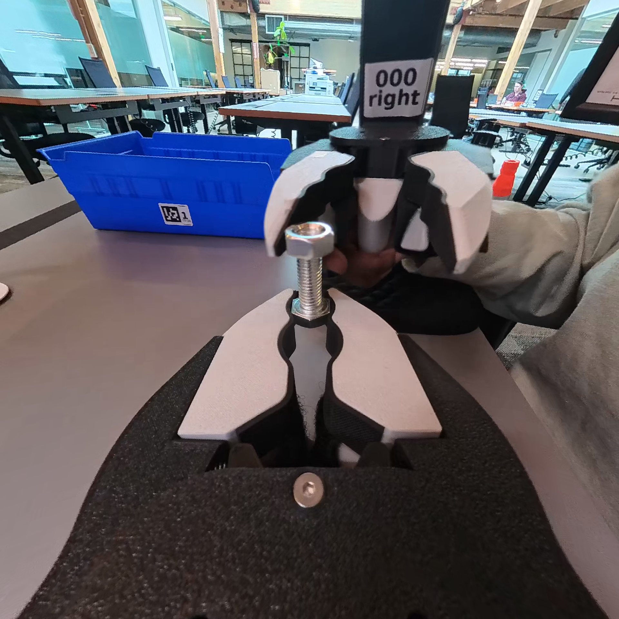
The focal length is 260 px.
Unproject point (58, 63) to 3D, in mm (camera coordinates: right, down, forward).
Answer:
(-3790, -3707, 3916)

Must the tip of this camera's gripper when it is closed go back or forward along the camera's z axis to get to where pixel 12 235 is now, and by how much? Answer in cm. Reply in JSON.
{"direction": "forward", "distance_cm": 21.7}

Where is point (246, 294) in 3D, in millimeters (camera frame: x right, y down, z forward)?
(-68, -16, 280)

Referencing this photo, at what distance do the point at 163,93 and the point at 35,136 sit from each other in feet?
3.872

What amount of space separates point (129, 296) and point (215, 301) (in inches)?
3.50

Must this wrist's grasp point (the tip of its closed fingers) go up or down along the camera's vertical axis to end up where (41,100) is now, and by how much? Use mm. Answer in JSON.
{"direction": "up", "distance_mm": 1203}

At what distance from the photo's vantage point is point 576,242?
23.2 cm

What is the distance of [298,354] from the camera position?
0.220m

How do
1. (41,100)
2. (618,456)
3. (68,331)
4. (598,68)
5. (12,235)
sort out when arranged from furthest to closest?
(41,100), (598,68), (12,235), (68,331), (618,456)

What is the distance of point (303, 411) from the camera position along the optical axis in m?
0.180

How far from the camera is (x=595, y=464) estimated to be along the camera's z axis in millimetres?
157

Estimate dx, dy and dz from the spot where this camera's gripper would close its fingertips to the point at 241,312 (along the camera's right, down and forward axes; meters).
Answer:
(-0.067, 0.011, 0.114)

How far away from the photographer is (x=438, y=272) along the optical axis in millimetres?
262

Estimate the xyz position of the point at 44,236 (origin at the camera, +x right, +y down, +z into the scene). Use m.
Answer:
(-0.370, -0.102, 0.363)

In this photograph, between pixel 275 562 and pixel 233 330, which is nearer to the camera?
pixel 275 562

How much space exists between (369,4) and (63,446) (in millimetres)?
301

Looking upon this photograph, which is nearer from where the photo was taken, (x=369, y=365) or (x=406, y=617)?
(x=406, y=617)

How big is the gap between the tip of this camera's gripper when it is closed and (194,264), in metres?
0.233

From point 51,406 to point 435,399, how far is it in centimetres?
23.7

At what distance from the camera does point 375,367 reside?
0.267ft

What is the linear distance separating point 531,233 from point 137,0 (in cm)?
797.4

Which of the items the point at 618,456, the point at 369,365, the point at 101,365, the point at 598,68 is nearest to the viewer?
the point at 369,365

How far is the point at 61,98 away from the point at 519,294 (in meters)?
2.553

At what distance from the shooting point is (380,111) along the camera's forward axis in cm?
17.5

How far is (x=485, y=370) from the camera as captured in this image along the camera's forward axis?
215mm

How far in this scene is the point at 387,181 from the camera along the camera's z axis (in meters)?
0.161

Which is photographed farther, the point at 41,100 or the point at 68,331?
the point at 41,100
